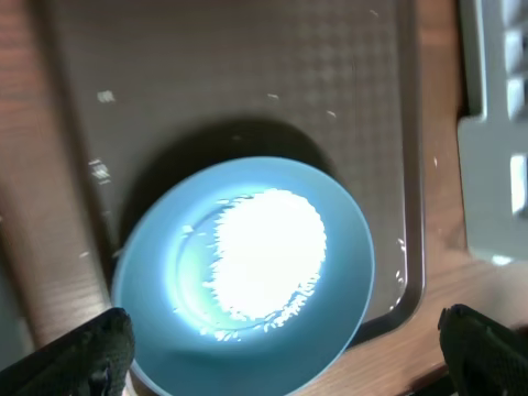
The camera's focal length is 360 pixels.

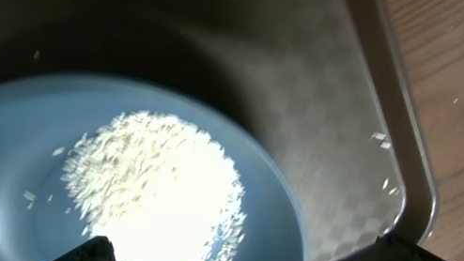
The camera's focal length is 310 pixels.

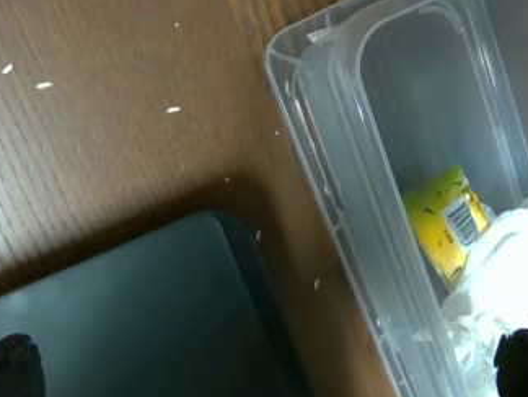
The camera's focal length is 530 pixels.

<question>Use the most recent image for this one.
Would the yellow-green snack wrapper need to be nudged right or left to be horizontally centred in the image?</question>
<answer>left</answer>
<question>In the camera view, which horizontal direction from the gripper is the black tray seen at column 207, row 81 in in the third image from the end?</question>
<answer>left</answer>
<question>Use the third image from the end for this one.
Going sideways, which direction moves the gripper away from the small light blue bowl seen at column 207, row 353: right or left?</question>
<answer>right</answer>
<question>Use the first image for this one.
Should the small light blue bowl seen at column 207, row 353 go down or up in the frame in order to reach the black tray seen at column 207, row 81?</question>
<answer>up</answer>
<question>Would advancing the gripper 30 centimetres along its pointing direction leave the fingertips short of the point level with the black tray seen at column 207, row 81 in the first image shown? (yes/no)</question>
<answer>No.</answer>
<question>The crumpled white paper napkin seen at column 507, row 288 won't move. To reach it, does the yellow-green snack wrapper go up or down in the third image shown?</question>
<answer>down</answer>
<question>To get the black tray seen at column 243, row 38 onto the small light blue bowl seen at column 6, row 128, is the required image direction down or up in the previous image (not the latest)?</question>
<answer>down</answer>
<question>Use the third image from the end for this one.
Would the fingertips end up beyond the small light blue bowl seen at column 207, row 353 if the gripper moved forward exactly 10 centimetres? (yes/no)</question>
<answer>No.</answer>
